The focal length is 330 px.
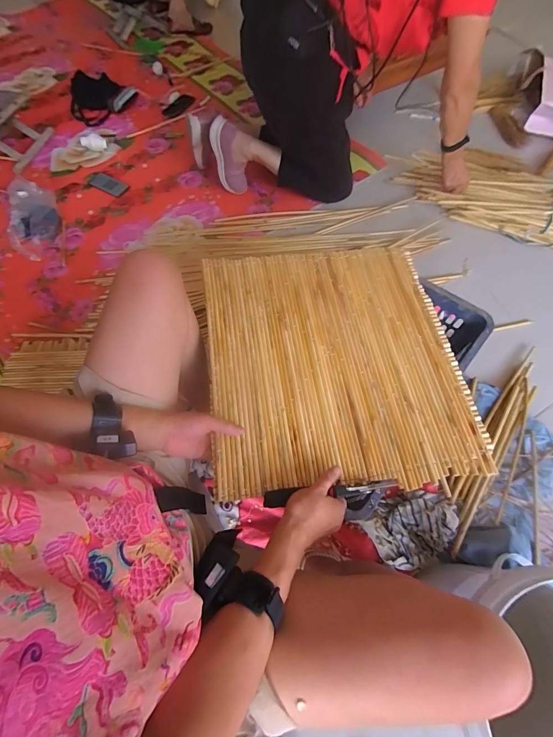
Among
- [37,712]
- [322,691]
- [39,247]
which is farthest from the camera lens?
[39,247]

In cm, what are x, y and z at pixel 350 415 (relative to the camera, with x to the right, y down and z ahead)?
(12.1, 8.0, 54.6)

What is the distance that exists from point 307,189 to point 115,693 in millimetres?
1369

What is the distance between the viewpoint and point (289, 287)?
0.664m

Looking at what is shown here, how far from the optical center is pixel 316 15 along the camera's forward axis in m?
0.715

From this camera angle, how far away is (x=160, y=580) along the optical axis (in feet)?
0.980

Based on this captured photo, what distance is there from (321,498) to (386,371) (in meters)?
0.269

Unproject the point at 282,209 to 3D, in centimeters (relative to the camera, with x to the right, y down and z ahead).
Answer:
(1.8, -58.2, 123.6)

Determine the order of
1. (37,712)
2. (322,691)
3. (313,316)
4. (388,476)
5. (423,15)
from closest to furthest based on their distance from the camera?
(37,712) → (322,691) → (388,476) → (313,316) → (423,15)

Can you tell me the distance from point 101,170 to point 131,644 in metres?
1.601

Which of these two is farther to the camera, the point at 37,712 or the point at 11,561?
the point at 11,561

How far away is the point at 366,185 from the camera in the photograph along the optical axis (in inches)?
51.33

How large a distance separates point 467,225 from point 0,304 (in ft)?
5.250

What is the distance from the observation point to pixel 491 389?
35.95 inches

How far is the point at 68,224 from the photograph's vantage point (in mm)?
1181

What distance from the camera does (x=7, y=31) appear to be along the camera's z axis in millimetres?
1788

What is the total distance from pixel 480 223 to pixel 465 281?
258mm

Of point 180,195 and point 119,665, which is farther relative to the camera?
point 180,195

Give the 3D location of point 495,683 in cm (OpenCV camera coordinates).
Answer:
(19.1, 27.7, 28.5)

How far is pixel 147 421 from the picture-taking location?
0.455 meters

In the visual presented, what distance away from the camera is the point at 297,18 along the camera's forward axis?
2.378 ft

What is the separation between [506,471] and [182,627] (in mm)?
829
